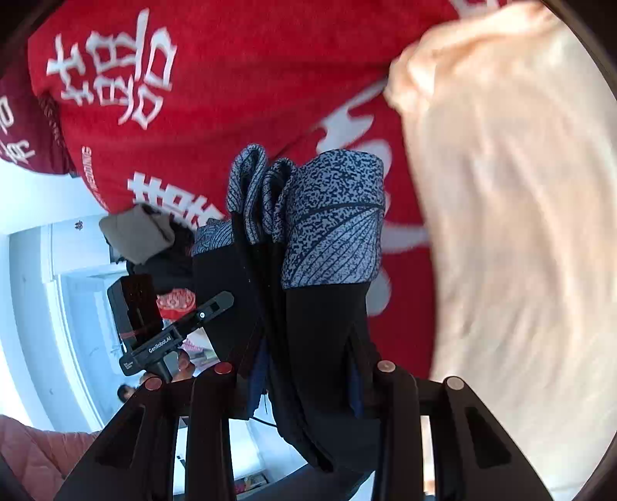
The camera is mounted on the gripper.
| measured depth of point column 229, row 66 (mm) | 179 |
| measured depth of point column 457, row 161 (mm) | 143 |
| measured depth of point column 432, row 319 (mm) | 167 |
